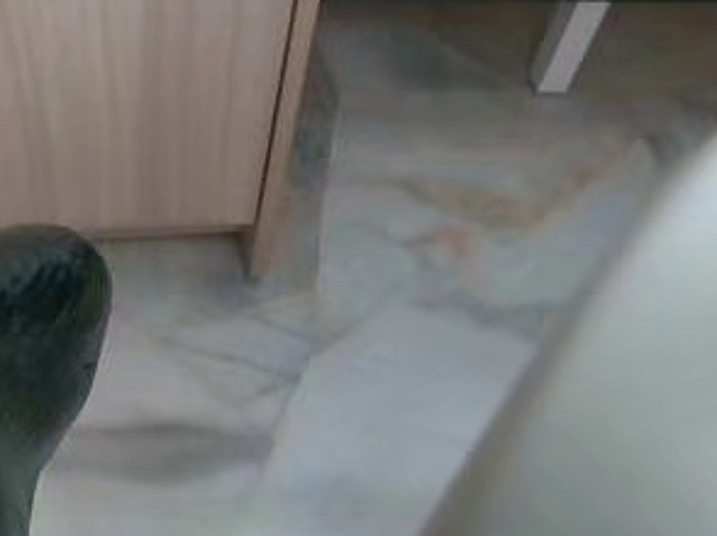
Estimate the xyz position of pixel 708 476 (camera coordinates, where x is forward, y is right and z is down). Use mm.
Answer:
(68, 23, 14)

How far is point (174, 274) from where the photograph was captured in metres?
0.941

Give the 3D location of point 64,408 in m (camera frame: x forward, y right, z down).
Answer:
(0.086, -0.026, 0.013)

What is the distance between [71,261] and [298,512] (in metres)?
0.772

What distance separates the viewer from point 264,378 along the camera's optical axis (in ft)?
2.934

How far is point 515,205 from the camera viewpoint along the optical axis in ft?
3.543

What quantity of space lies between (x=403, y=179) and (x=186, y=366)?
0.333 m

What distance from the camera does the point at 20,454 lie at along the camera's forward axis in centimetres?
7.5

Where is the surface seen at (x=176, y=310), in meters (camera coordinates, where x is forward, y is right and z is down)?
(0.916, -0.172, 0.041)

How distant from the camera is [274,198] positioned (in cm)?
85.4

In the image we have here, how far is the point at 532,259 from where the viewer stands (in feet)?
3.410

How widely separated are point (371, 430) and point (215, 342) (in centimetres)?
16.2

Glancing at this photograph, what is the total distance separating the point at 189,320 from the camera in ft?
2.996

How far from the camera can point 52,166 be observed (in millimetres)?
776

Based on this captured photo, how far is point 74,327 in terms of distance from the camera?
0.086m

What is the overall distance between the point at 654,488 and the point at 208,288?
0.883m

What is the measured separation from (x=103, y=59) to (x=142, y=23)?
0.143 ft
